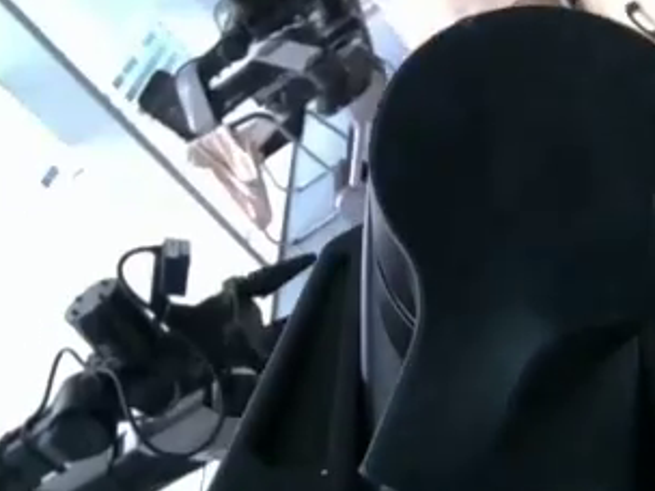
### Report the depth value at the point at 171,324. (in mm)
Somewhere near 687 mm.

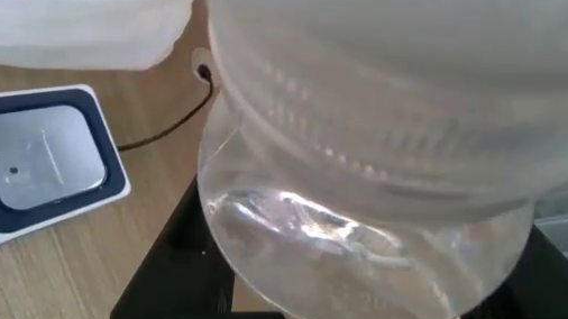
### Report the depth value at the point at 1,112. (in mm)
Somewhere near 244 mm.

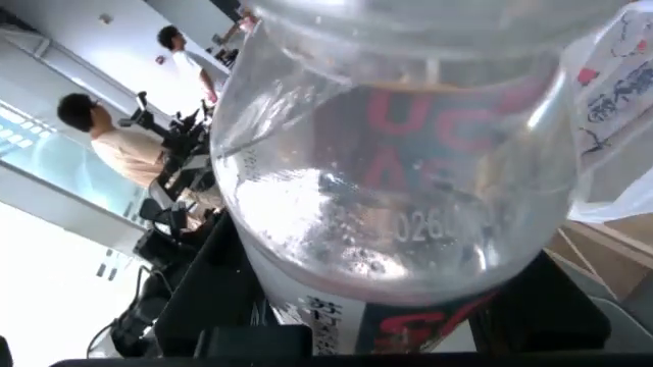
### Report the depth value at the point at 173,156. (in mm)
Somewhere near 2017 mm.

